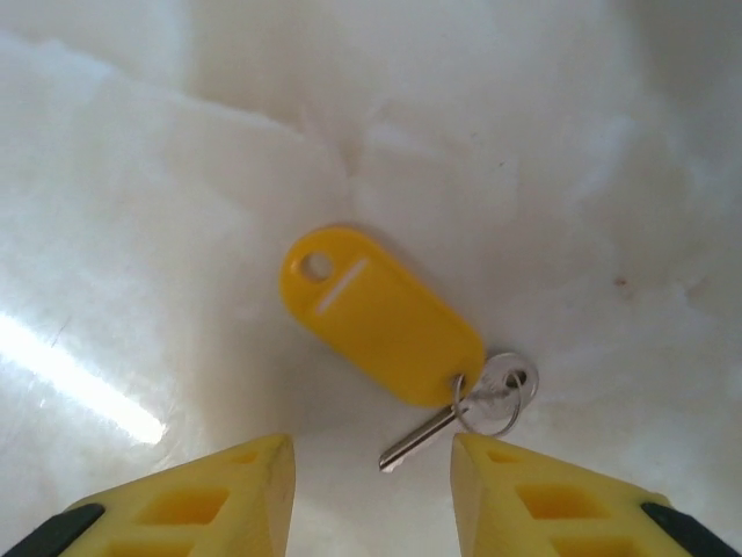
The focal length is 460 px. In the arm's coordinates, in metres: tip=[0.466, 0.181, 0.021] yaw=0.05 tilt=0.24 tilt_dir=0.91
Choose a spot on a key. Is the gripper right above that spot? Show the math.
Key: pixel (423, 438)
Going straight down, the gripper lands at: (366, 427)
Offset right in the image ≈ 0.014 m
Offset up in the image ≈ -0.004 m
Image right, in the arm's axes = (cos(yaw), sin(yaw)) = (cos(0.05), sin(0.05)) = (0.999, 0.050)
Image up, in the arm's axes = (-sin(yaw), cos(yaw)) = (-0.050, 0.999)
Move = offset right * image right + offset up * image up = 0.014 * (0.999, 0.050) + (-0.004) * (-0.050, 0.999) = (0.014, -0.003) m
Target = tip + move = (0.466, 0.181) + (0.014, -0.003) = (0.480, 0.178) m
Length of the move = sqrt(0.014^2 + (-0.003)^2) = 0.014 m
Lined up (within 0.02 m)? 0.014 < 0.02, so yes
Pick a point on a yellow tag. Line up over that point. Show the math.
Yellow tag: pixel (382, 315)
Going straight down, the gripper lands at: (366, 427)
Offset right in the image ≈ 0.003 m
Offset up in the image ≈ 0.028 m
Image right, in the arm's axes = (cos(yaw), sin(yaw)) = (cos(0.05), sin(0.05)) = (0.999, 0.050)
Image up, in the arm's axes = (-sin(yaw), cos(yaw)) = (-0.050, 0.999)
Move = offset right * image right + offset up * image up = 0.003 * (0.999, 0.050) + 0.028 * (-0.050, 0.999) = (0.002, 0.028) m
Target = tip + move = (0.466, 0.181) + (0.002, 0.028) = (0.468, 0.209) m
Length of the move = sqrt(0.002^2 + 0.028^2) = 0.028 m
Lined up already (within 0.02 m)? 0.028 >= 0.02, so no
